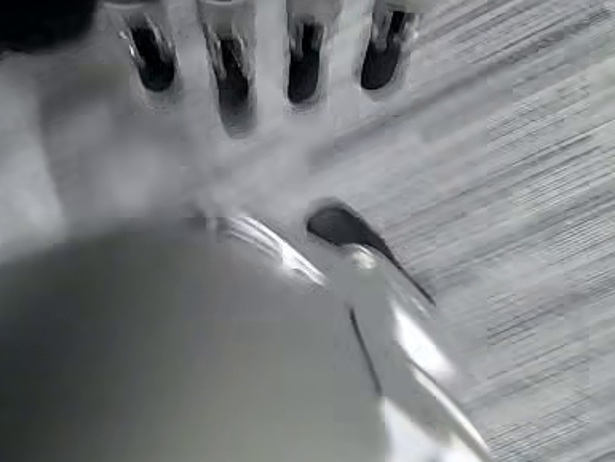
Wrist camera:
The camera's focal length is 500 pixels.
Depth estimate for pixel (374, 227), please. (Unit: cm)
approx. 55.7 cm
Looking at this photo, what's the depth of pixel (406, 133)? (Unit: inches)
approx. 21.9 in
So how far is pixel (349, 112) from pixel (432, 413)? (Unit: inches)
approx. 16.1 in
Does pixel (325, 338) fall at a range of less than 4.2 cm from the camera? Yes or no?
no
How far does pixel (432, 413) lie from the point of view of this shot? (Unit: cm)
approx. 20.5 cm
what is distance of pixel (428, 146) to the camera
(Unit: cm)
approx. 55.6 cm
